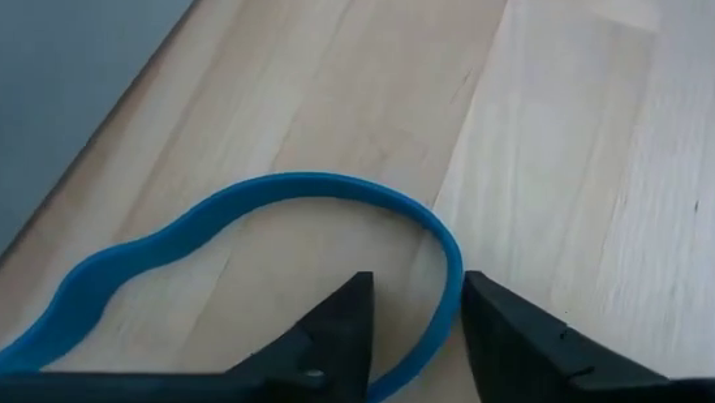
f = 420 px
Give me the range from the camera to point (x=235, y=322). (in cm)

10.6

Which is further off, point (x=214, y=30) or point (x=366, y=393)?

point (x=214, y=30)

Distance, point (x=560, y=1) to point (x=657, y=188)? (in cm)

6.2

Report the depth value at point (x=249, y=106). (in cm)

12.3

Give the depth of point (x=560, y=1) relative to the camera. (in cm)

12.5

does point (x=518, y=208) sit further than 25 centimeters away from the lens

No.

Measure point (x=249, y=106) to point (x=235, y=322), straight line. (in cm)

6.0

